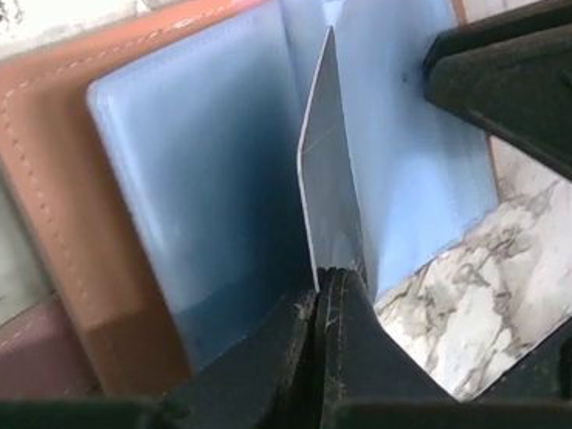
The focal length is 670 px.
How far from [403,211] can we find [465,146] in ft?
0.12

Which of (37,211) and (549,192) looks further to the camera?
(549,192)

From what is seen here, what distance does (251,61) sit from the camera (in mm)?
150

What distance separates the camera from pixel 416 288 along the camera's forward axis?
232mm

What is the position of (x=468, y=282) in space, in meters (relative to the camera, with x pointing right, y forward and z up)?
(0.073, 0.262, -0.027)

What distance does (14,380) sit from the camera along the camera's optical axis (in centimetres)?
12.5

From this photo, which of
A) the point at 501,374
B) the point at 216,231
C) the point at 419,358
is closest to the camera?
the point at 216,231

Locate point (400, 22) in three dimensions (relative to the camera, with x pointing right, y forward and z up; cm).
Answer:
(3.3, 18.9, 5.5)

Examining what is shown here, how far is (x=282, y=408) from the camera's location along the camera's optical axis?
0.08 metres

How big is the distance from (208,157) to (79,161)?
0.085ft

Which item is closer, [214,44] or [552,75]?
[214,44]

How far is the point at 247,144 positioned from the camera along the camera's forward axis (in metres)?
0.15

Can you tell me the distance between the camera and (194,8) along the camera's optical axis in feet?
0.47

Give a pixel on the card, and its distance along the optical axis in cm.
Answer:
[326,175], 15.6 cm

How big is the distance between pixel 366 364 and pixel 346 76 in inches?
4.12

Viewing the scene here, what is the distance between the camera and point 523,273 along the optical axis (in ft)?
1.00

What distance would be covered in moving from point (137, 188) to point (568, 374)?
308 mm

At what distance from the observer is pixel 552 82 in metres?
0.17
